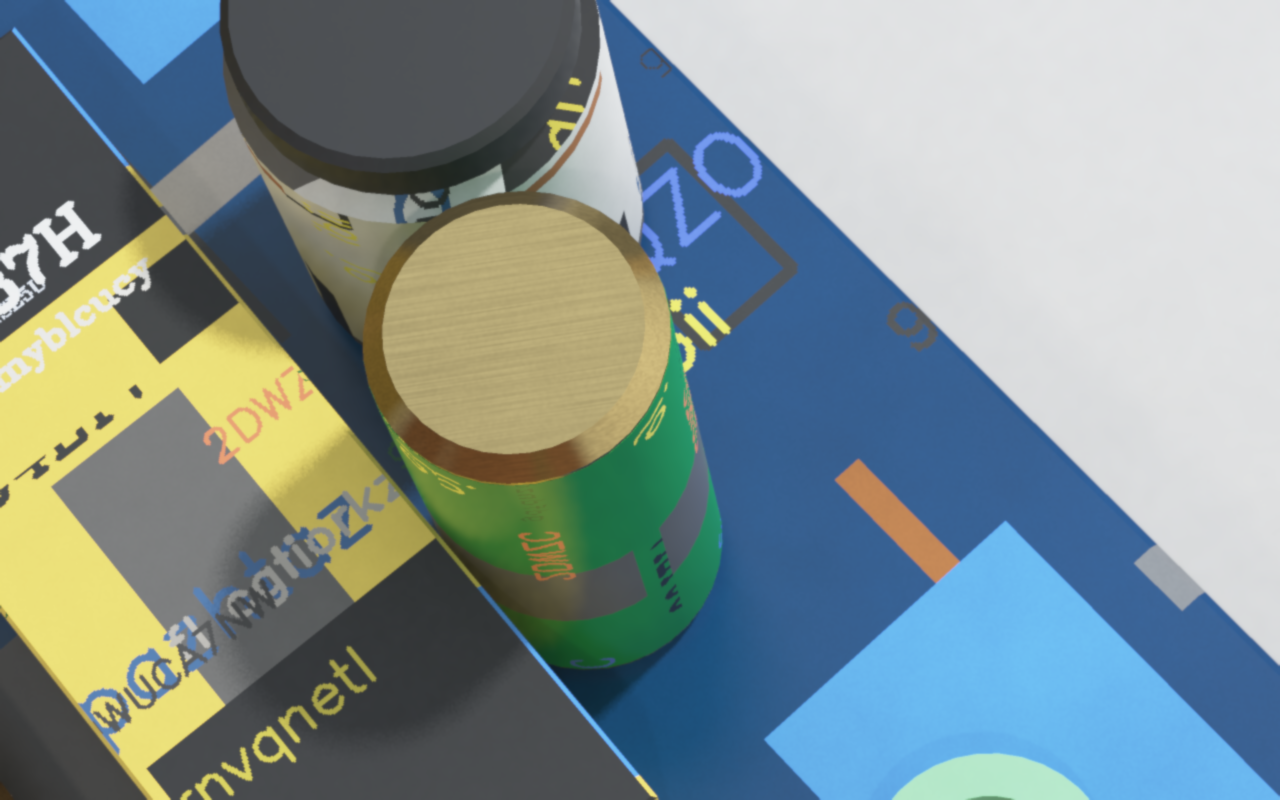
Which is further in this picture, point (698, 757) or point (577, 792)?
point (698, 757)

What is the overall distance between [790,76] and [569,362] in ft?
3.493

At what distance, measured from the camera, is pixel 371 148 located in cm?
70.6

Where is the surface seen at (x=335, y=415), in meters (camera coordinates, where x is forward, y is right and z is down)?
(0.734, -0.056, 0.003)

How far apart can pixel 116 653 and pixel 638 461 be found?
0.108m

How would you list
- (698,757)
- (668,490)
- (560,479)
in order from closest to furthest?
(560,479) < (668,490) < (698,757)

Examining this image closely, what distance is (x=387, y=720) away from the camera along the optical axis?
0.715 m

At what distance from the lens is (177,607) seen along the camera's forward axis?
2.378 ft

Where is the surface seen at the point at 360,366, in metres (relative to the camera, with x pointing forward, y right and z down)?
(0.817, -0.058, -0.007)

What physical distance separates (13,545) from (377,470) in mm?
69

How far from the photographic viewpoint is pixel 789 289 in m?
0.814

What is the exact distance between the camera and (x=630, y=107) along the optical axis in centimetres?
83.0

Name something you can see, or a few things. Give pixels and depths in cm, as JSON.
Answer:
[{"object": "can", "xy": [549, 422], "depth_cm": 66.8}]

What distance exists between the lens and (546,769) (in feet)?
2.327

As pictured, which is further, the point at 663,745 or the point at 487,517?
the point at 663,745

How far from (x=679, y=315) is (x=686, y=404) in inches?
4.28

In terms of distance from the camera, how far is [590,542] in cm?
70.8

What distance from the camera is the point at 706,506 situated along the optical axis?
29.80 inches
